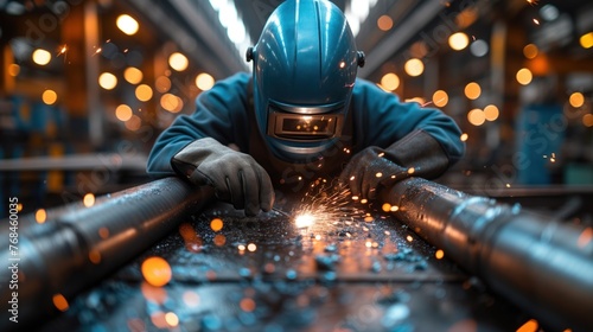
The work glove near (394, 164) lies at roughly 1.69 metres from the camera.
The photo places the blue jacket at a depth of 1.91 metres.
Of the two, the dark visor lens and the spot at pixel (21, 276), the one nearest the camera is the spot at pixel (21, 276).
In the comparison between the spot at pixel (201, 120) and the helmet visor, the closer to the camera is the helmet visor.
